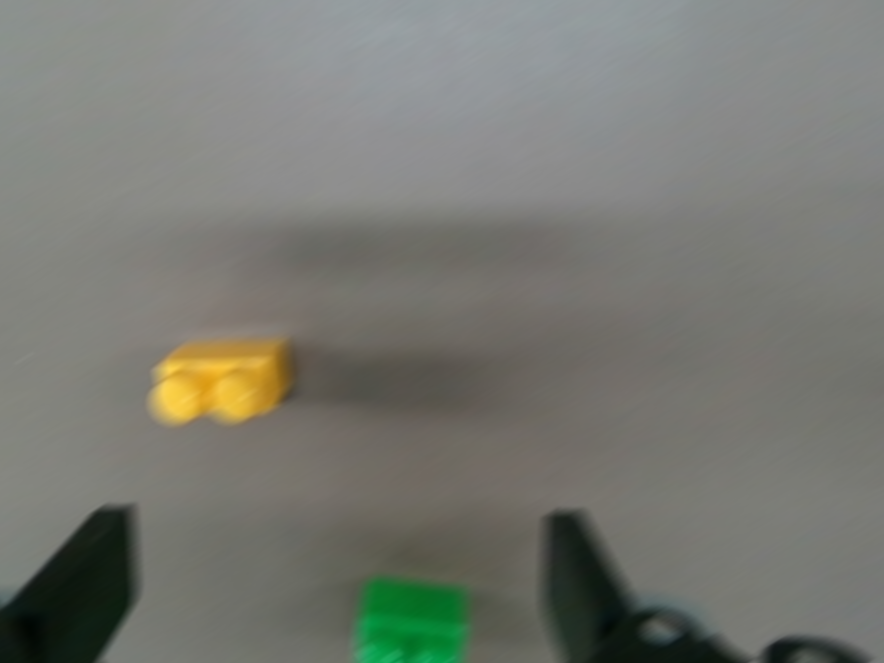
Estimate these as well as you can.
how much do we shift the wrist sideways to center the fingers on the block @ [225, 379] 7.5 cm to the left
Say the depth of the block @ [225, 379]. 36.7 cm
